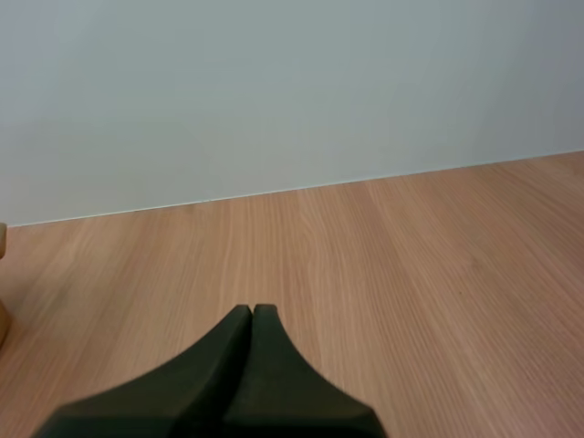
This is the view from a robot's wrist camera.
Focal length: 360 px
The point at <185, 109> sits 14 inches from the camera.
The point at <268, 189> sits 17 inches from the camera.
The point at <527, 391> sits 8 inches from the camera.
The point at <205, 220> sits 16 inches from the camera.
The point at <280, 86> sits 14 inches from the camera.
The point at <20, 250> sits 16 inches from the camera.
